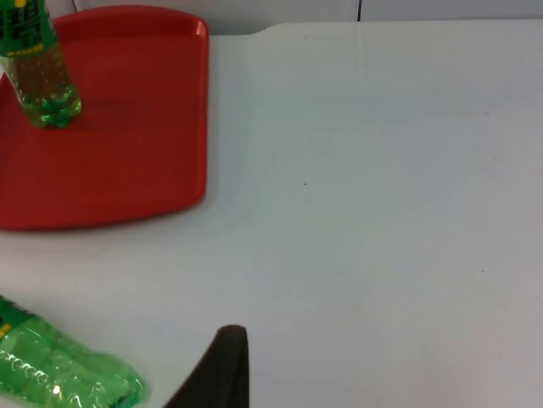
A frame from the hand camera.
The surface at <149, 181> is 0.0 cm above the tabletop.
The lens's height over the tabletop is 38.5 cm.
